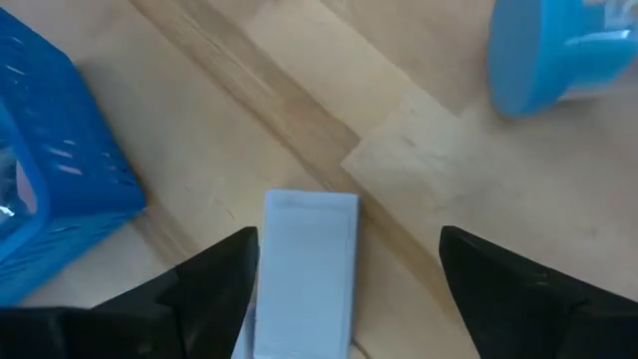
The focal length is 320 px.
Operator: Depth difference? the pale white-blue rectangular block @ column 307, row 269 vs. the blue round spool @ column 563, row 50. Measure in inches.
Robot: 1.1 inches.
Operator: From where this photo was taken, how far away is pixel column 254, row 112?
1. 5.4 inches
2. 3.6 inches
3. 8.1 inches
Robot: 1
Operator: the depth at pixel column 557, row 230?
1. 4.4 inches
2. 3.1 inches
3. 2.1 inches
4. 1.5 inches
Robot: 1
